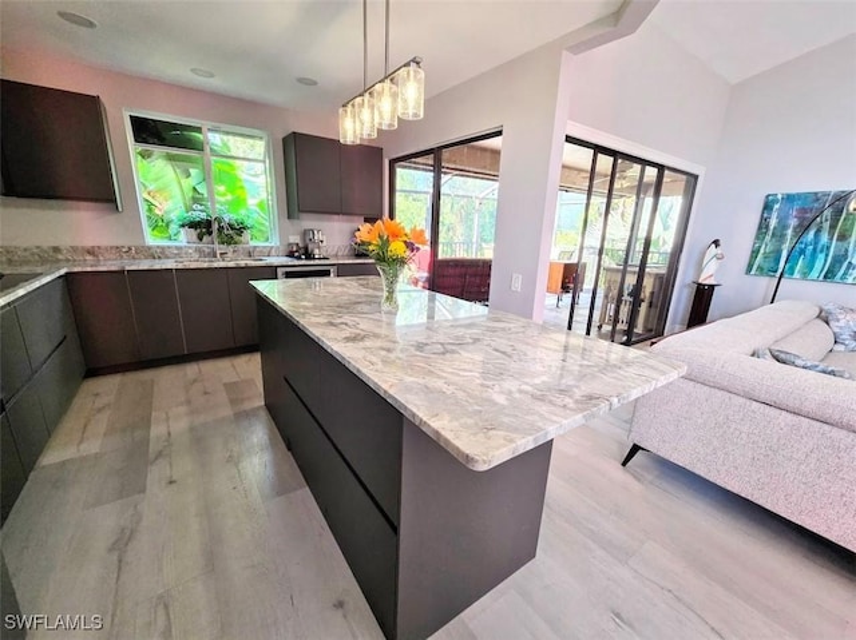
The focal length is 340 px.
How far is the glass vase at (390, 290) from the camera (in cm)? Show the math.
Endpoints: (390, 264), (387, 311)
True span ~ 22.9 cm
Span in pixels = sqrt((390 - 387)**2 + (311 - 264)**2) = 47 px
Distance from the camera = focal length * true span / span in pixels = 340 * 22.9 / 47 = 165.7 cm
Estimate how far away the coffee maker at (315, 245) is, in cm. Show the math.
Endpoints: (314, 228), (314, 258)
True span ~ 36.2 cm
Span in pixels = 258 - 228 = 30 px
Distance from the camera = focal length * true span / span in pixels = 340 * 36.2 / 30 = 410.3 cm
